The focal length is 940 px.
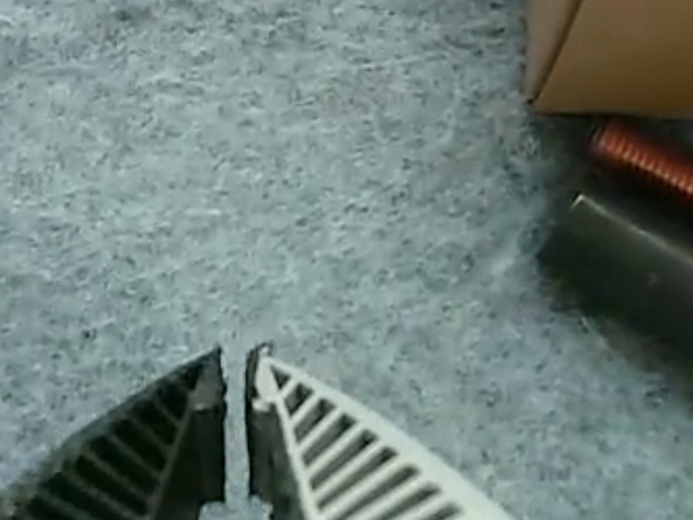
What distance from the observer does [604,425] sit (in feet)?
0.536

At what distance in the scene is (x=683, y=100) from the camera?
0.172 meters

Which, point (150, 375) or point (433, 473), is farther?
point (150, 375)

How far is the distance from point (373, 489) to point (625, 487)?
0.073 metres

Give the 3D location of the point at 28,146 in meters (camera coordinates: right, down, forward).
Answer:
(-0.062, -0.022, 0.180)

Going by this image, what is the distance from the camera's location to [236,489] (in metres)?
0.159

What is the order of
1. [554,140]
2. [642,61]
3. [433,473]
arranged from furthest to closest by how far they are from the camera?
[554,140] → [642,61] → [433,473]

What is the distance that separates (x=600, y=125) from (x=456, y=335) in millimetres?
49

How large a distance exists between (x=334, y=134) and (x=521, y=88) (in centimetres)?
3.7

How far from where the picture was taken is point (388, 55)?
18.5cm

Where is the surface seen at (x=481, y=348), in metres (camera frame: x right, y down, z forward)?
(0.024, 0.016, 0.167)

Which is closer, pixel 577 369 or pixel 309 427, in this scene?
pixel 309 427

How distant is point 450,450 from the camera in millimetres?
162

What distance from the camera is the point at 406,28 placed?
0.614 feet

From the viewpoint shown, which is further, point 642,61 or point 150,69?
point 150,69

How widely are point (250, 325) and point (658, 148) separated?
0.259ft

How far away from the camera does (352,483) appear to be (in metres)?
0.104

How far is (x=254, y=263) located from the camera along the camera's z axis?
173 millimetres

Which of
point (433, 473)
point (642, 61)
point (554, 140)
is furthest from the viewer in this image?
point (554, 140)

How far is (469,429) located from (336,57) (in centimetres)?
7.6

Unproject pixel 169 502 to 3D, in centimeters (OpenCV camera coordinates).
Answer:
(-2.0, 2.7, 10.4)

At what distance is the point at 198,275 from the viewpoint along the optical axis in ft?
0.564

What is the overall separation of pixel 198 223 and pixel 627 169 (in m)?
0.078
